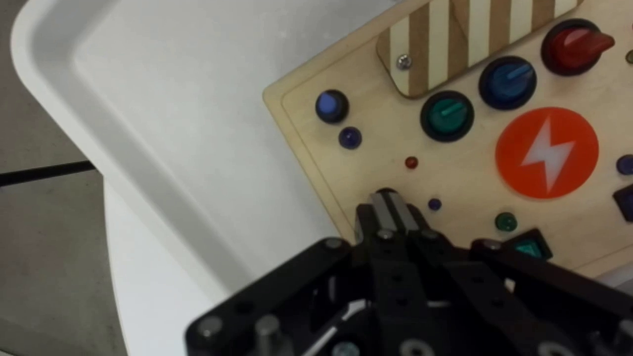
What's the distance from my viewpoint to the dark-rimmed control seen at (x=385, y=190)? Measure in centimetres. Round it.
About 17 cm.
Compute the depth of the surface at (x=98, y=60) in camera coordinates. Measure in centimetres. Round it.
That's 22 cm.
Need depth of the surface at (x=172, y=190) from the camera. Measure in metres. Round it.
Approximately 0.22 m.
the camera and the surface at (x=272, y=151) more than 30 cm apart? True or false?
False
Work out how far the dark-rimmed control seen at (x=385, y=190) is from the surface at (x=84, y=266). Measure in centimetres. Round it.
About 125 cm apart.
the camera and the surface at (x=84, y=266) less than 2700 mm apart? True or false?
True
